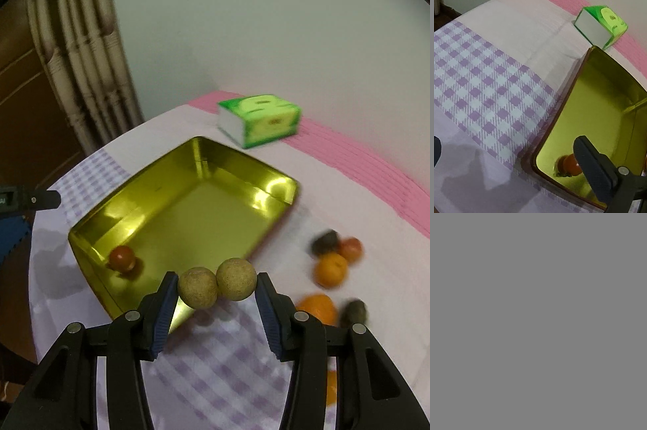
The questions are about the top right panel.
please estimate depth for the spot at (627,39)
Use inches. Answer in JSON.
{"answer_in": 17.2}

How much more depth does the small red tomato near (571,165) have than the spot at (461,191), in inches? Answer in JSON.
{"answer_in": 1.5}

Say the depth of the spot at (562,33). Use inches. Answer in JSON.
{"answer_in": 12.7}

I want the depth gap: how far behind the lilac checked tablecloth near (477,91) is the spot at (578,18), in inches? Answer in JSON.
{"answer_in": 4.7}

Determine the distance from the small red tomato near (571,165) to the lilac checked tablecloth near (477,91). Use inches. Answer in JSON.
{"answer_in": 6.4}

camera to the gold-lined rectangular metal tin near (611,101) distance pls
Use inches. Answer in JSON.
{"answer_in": 11.6}

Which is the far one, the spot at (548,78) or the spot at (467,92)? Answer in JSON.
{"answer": "spot at (548,78)"}

